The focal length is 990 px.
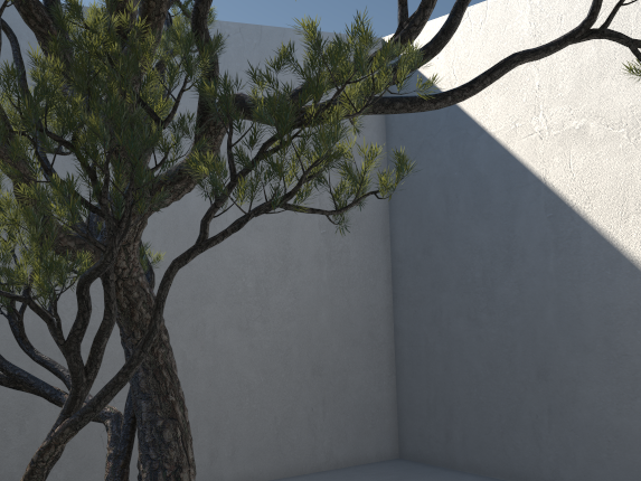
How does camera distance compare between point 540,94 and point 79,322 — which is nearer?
point 79,322

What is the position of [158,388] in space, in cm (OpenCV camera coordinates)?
(-39, 36, 236)

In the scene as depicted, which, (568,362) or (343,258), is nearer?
(568,362)

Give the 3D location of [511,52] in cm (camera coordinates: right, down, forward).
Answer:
(106, -104, 568)

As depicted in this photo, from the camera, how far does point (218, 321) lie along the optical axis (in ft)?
18.9

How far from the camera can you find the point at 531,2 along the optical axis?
5558 mm

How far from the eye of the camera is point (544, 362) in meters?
5.51

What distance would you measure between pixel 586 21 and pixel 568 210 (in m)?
3.53

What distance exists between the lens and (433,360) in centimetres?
623

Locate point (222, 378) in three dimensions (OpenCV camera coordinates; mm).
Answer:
(-578, 812, 5762)

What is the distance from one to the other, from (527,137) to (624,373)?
139cm

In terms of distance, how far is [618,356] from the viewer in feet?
16.8

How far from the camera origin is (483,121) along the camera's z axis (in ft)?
19.2

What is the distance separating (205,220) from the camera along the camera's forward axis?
1721 millimetres

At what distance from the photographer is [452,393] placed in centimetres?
609

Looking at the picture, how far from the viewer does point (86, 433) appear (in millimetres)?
5256

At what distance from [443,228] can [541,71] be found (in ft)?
3.74

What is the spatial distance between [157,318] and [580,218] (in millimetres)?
3930

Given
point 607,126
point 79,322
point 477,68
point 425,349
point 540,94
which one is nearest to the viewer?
point 79,322

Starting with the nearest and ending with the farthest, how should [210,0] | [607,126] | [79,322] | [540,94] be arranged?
[79,322], [210,0], [607,126], [540,94]

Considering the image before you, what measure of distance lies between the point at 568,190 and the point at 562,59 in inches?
27.2

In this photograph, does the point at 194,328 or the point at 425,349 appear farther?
the point at 425,349

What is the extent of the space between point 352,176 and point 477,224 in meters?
4.21
